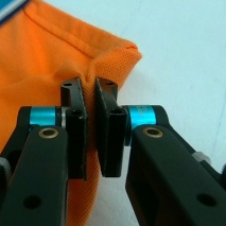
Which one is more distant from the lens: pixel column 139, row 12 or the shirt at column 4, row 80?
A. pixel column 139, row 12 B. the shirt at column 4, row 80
A
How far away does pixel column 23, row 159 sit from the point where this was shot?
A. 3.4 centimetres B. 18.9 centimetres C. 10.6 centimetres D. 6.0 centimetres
D
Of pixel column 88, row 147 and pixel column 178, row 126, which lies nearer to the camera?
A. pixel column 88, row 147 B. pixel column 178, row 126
A
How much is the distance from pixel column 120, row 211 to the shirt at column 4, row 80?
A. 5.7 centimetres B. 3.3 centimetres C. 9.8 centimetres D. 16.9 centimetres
C
